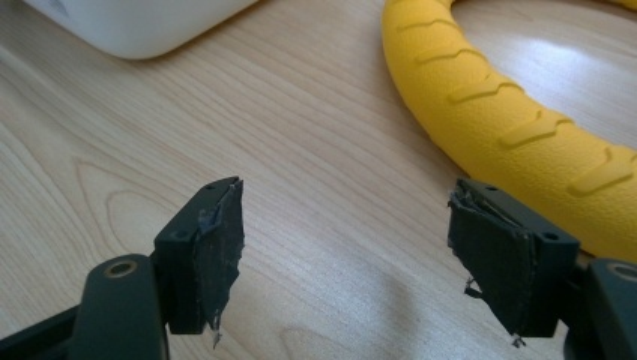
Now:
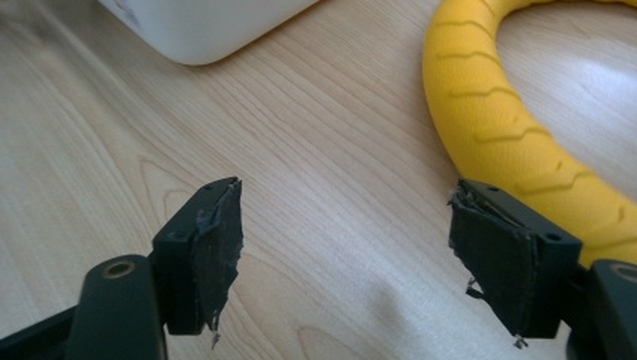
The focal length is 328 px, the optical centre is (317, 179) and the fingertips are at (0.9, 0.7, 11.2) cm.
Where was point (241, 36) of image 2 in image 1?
[188, 26]
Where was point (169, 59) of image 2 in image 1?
[108, 54]
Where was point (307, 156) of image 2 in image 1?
[272, 143]
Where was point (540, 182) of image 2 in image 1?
[522, 132]
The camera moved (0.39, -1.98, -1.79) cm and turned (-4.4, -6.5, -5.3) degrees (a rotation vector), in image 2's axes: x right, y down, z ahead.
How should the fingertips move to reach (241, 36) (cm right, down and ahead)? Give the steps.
Match in image 1: (188, 26)
Lens distortion: small
With the camera's turn undone = (188, 26) rotated by (4.4, 6.5, 5.3) degrees = (241, -10)
Disparity in y = -10 - 36 = -46 px
Pixels from centre = -10 - 179 = -189 px
Depth = (focal length * move down - pixels from centre * move ahead) / disparity = (328 * (-1.98) - (-189) * (-1.79)) / (-46) = (-649.44 - 338.31) / (-46) = -987.75 / (-46) = 21.5 cm
Right of the camera ~ -5.1 cm
Down from the camera ~ -9.5 cm
Offset = (right, down, depth) - fingertips = (-5.1, -9.5, 21.5) - (0.9, 0.7, 11.2) = (-6.0, -10.2, 10.3) cm
Would the fingertips close on that exact spot? no
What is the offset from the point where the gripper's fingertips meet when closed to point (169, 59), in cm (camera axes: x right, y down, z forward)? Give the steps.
Match in image 1: (108, 54)
Lens distortion: small
With the camera's turn undone = (108, 54) rotated by (4.4, 6.5, 5.3) degrees = (164, 16)
Disparity in y = 16 - 59 = -43 px
Pixels from centre = 16 - 179 = -163 px
Depth = (focal length * move down - pixels from centre * move ahead) / disparity = (328 * (-1.98) - (-163) * (-1.79)) / (-43) = (-649.44 - 291.77) / (-43) = -941.21 / (-43) = 21.9 cm
Right of the camera = (x - centre x) * depth / focal length = (169 - 317) * 21.9 / 328 = -9.9 cm
Down from the camera = (y - centre y) * depth / focal length = (59 - 179) * 21.9 / 328 = -8.0 cm
Offset = (right, down, depth) - fingertips = (-9.9, -8.0, 21.9) - (0.9, 0.7, 11.2) = (-10.8, -8.7, 10.7) cm
Would the fingertips close on that exact spot? no
